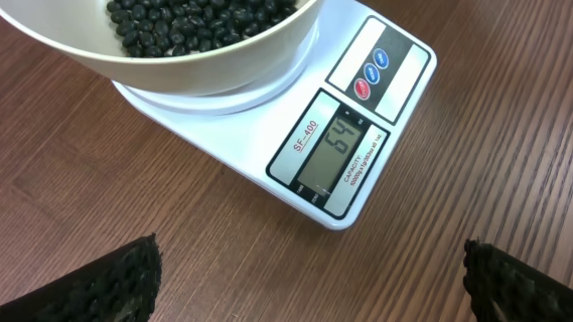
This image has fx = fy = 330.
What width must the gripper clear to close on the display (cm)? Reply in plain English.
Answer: The breadth of the display is about 1.9 cm.
